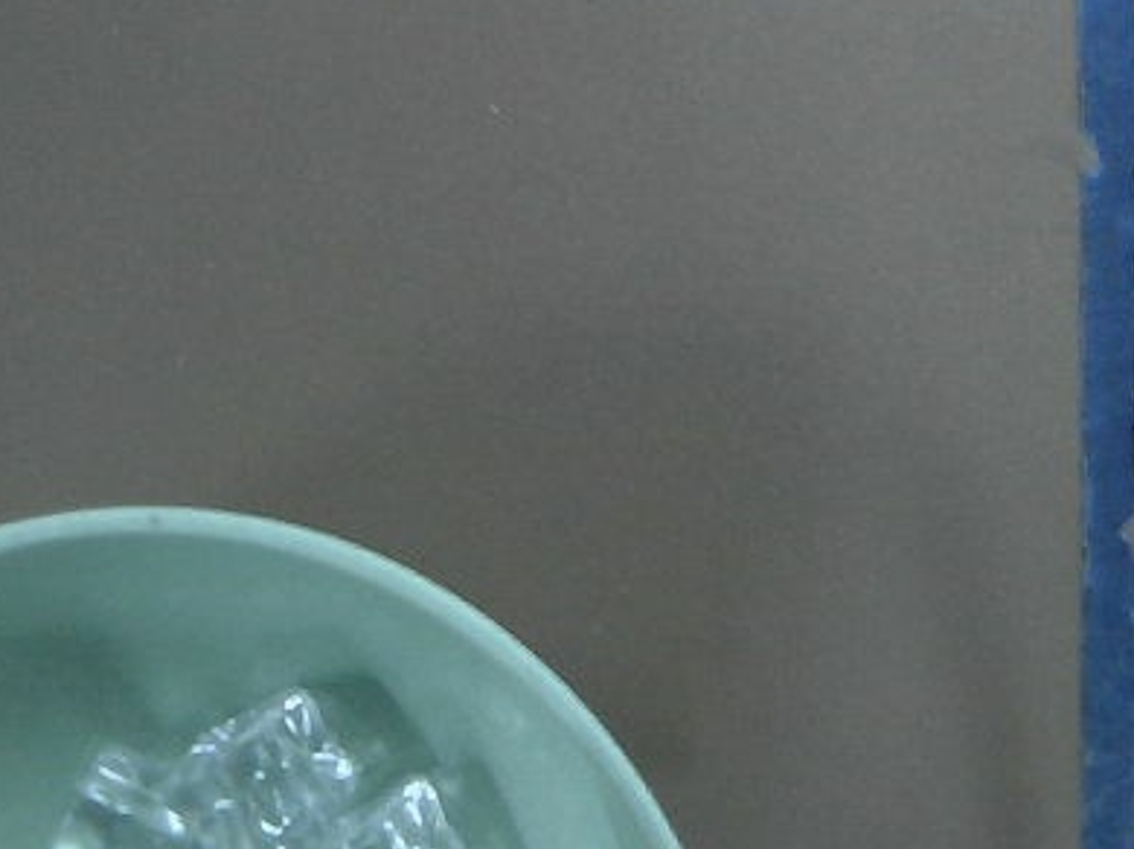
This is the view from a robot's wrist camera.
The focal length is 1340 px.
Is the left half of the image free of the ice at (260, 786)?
No
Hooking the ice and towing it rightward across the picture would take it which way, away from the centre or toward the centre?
Toward the centre
